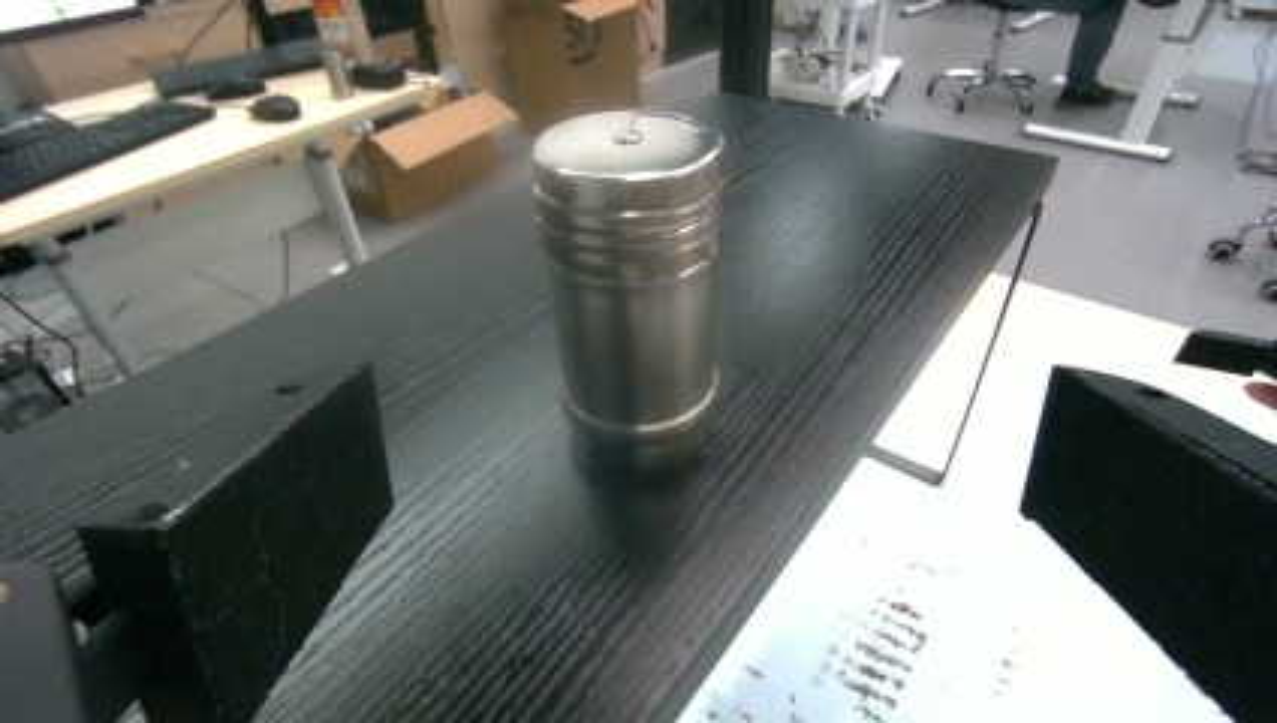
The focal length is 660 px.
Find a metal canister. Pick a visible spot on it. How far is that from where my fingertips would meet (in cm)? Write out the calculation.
Where the fingertips would meet: at (695, 406), depth ≈ 11.4 cm
Metal canister: at (627, 164), depth ≈ 12.6 cm
Forward = object depth − fingertip depth = 12.6 − 11.4 = 1.2 cm
Right of the fingertips ≈ -1.2 cm
Down from the fingertips ≈ -4.6 cm
Total distance = √(forward² + right² + down²) = √(1.2² + (-1.2)² + (-4.6)²) = 4.9 cm
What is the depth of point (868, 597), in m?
0.374
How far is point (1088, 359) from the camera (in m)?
0.540
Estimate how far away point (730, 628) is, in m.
0.141
